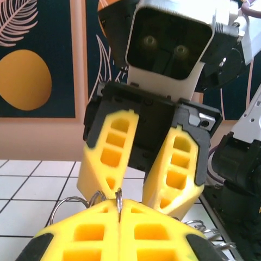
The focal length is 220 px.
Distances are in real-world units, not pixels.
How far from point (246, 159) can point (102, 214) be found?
0.326 m

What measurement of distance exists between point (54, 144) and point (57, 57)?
273 millimetres

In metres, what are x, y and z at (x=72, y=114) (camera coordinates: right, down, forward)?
(-0.184, -0.050, 0.668)

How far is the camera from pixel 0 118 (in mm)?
662

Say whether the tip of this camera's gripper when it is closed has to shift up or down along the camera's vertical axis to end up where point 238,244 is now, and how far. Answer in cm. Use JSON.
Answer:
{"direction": "down", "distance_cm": 14.4}

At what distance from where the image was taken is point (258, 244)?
344 millimetres

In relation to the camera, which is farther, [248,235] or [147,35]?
[248,235]

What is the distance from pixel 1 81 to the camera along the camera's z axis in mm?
631

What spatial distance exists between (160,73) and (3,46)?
2.115ft

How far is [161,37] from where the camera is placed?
11.7 centimetres

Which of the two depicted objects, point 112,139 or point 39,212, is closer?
point 112,139

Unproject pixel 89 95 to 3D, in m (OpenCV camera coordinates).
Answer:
(-0.125, -0.107, 0.654)

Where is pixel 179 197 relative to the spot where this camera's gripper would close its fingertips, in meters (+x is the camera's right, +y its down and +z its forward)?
(0.030, 0.000, 0.019)

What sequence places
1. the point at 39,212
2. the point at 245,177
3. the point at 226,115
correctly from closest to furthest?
the point at 245,177, the point at 39,212, the point at 226,115

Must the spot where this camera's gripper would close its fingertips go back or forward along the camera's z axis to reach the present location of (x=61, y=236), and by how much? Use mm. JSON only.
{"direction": "back", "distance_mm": 31}

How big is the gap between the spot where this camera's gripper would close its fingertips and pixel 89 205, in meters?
0.028

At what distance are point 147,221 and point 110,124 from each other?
0.227 feet

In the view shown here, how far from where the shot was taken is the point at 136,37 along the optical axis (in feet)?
0.396

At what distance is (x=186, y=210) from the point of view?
0.391ft

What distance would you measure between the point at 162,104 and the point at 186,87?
23mm

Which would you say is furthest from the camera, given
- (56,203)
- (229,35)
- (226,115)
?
(226,115)

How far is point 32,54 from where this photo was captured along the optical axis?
2.016 feet

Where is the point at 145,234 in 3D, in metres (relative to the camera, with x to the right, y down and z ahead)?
(0.005, 0.036, 0.074)

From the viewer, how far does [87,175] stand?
0.388 feet

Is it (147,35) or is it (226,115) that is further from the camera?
(226,115)

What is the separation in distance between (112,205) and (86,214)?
0.039 feet

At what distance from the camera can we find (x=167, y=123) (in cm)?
15.9
